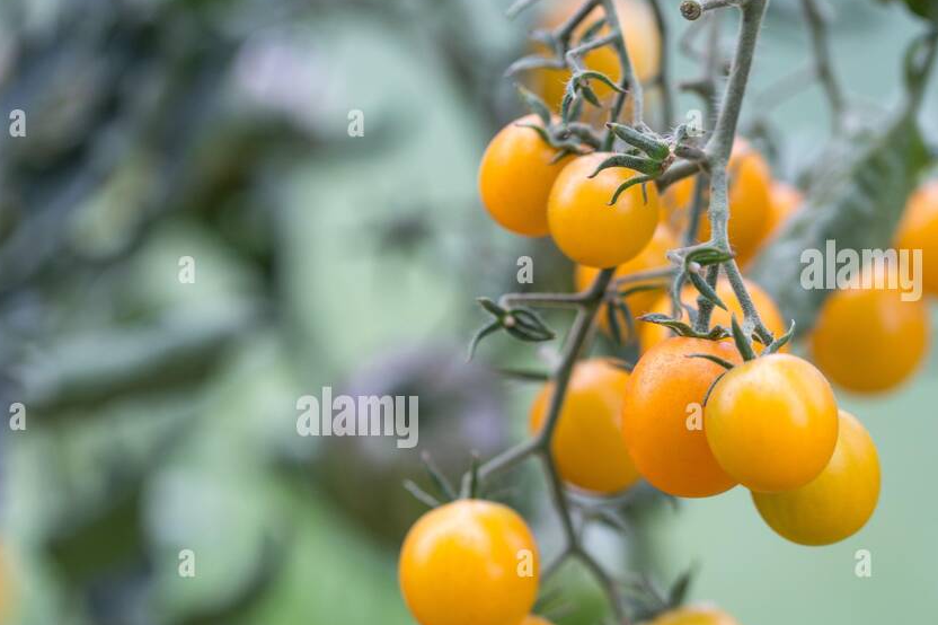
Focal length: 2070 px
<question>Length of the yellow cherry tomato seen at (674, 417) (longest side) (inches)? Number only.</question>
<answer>0.9</answer>
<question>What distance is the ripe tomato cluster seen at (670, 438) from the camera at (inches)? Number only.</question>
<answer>12.7</answer>
